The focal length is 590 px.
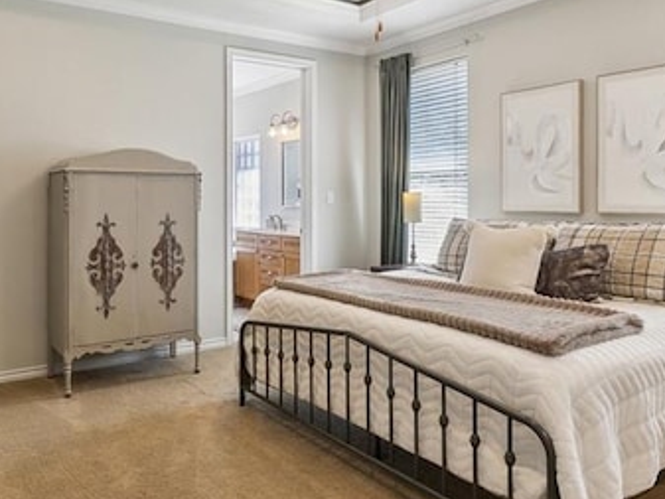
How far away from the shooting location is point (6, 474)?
260 centimetres

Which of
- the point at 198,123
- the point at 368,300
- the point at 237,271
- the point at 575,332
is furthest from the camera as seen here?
the point at 237,271

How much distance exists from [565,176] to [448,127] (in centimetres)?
115

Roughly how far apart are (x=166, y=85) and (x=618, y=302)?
3333mm

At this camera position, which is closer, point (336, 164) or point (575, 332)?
point (575, 332)

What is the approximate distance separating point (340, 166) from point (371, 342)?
3.16 metres

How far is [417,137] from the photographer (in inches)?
207

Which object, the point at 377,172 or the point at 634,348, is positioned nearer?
the point at 634,348

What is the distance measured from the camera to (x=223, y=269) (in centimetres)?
485

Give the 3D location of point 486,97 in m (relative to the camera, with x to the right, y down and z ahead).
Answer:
(1.16, -1.18, 4.66)

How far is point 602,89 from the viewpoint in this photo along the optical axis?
3.94 metres

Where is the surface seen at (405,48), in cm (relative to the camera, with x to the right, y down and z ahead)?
(63, -180, 529)

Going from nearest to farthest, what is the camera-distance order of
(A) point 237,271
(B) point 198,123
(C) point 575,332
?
(C) point 575,332 < (B) point 198,123 < (A) point 237,271

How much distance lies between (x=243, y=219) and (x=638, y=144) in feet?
16.5

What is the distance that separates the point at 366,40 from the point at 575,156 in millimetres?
2235

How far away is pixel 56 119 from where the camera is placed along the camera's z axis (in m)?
3.91

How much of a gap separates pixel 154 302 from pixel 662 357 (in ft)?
9.62

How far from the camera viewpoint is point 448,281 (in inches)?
146

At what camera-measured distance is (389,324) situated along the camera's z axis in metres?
2.62

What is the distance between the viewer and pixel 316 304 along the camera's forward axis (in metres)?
3.08

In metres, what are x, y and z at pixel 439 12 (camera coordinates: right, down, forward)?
(0.81, -1.86, 4.65)

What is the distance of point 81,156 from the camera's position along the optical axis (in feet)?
12.8

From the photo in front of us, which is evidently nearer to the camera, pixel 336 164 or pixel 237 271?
pixel 336 164
